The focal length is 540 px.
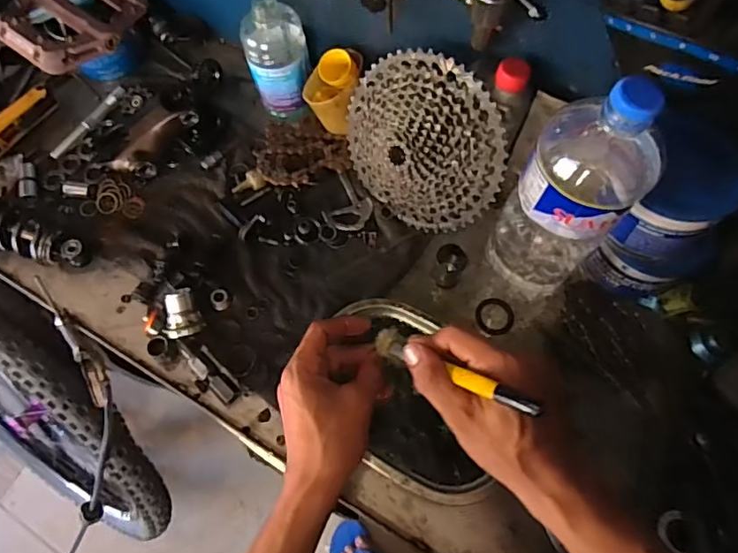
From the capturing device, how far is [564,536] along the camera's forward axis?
37.7cm

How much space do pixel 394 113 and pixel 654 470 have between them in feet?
1.379

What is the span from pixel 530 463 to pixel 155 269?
43.9 centimetres

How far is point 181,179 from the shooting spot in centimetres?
67.3

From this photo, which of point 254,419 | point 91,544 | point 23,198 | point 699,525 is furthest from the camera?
point 91,544

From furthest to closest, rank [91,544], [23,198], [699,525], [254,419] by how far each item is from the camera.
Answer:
[91,544]
[23,198]
[254,419]
[699,525]

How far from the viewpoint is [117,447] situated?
0.876 metres

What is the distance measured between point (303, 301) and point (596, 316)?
31.6 centimetres

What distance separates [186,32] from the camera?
73.5 cm

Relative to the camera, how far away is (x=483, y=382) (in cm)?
37.6

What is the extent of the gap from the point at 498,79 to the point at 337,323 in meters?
0.279

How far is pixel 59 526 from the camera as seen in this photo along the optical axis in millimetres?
1294

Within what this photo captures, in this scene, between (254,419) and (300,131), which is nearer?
(254,419)

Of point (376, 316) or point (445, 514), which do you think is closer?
point (445, 514)

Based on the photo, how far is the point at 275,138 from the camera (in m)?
0.668

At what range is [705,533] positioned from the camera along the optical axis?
1.595ft

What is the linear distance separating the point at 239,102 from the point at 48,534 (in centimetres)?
115.3

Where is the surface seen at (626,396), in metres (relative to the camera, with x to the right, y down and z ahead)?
(0.258, 0.118, 0.578)

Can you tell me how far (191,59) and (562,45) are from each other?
1.672ft

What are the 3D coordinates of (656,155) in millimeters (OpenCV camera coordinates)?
(211, -90, 404)

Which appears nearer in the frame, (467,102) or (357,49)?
(467,102)

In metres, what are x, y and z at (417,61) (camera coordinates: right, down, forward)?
(0.049, -0.221, 0.540)

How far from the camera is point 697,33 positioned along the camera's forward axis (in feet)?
1.200
